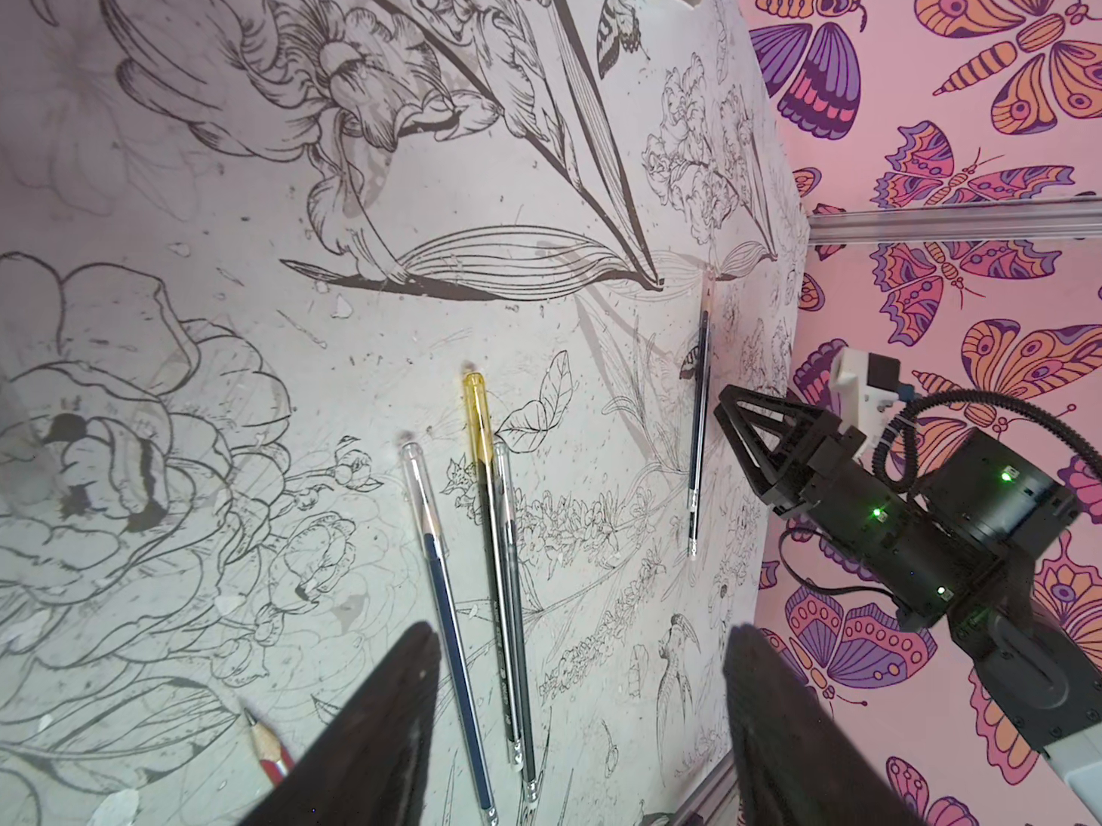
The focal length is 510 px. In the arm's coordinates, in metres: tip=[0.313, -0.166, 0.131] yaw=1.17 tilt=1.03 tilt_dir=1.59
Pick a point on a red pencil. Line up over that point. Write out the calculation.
Red pencil: at (272, 745)
Where the gripper would land: (266, 510)
Error right in the picture: about -0.003 m
Error up in the picture: about -0.076 m
Picture right, in the arm's axes = (cos(yaw), sin(yaw)) = (cos(1.17), sin(1.17)) = (0.390, 0.921)
Picture up, in the arm's axes = (-sin(yaw), cos(yaw)) = (-0.921, 0.390)
Move = error right * picture right + error up * picture up = -0.003 * (0.390, 0.921) + (-0.076) * (-0.921, 0.390) = (0.069, -0.032) m
New position = tip + move = (0.313, -0.166) + (0.069, -0.032) = (0.382, -0.198) m
Length of the move = sqrt(0.069^2 + (-0.032)^2) = 0.076 m
Already lined up (within 0.02 m)? 0.076 >= 0.02, so no
